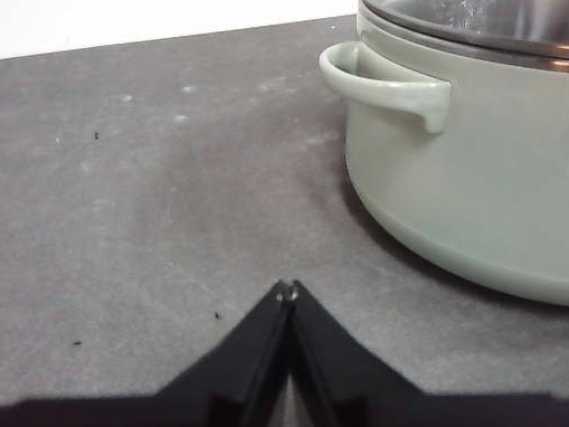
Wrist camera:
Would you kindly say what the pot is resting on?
A flat tabletop
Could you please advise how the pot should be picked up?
Grip it firmly by its side handles and keep it level so the lid doesn't slide off.
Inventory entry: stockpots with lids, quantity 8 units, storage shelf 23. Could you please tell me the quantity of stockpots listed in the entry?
8 units
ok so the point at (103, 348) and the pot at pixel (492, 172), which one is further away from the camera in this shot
point at (103, 348)
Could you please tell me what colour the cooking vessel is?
It is a pale grey-green.
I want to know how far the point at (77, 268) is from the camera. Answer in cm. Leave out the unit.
31.4
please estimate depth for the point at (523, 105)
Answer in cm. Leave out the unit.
20.0
